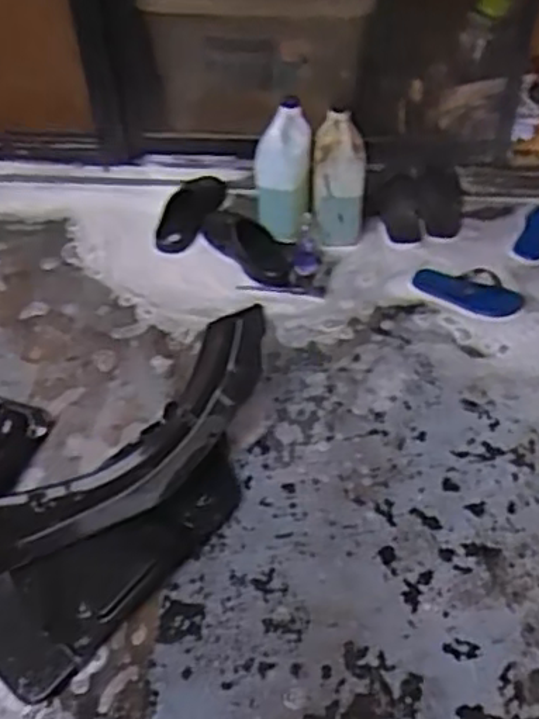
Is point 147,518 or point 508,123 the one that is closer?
point 147,518

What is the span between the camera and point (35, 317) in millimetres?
1830

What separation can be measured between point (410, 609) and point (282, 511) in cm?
28.5

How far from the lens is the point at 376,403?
156.6cm

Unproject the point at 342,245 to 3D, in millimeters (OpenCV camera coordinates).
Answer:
(171, -265, 1868)

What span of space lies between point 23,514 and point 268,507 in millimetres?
439

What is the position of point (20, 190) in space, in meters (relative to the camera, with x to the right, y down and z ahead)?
(-0.697, -0.471, 2.243)

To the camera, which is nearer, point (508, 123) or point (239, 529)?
point (239, 529)

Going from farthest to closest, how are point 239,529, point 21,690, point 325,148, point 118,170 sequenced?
point 118,170 > point 325,148 > point 239,529 > point 21,690

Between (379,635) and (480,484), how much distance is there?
1.136 feet

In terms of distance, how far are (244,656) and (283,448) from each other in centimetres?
42.3

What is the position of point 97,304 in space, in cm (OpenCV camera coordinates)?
(-39.7, -12.6, 184.1)

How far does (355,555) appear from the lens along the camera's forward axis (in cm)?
133.7

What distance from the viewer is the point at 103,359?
171.7 cm

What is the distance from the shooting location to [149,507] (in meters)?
1.404

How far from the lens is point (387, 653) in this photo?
3.982 ft

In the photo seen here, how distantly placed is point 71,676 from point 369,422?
27.78 inches

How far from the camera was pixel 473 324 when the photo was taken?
1686 mm

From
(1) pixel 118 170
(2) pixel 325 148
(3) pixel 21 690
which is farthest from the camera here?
(1) pixel 118 170

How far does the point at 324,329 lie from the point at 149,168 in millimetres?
777

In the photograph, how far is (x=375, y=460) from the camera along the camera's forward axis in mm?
1466

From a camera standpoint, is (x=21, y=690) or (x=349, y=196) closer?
(x=21, y=690)

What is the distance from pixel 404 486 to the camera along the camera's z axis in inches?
55.90
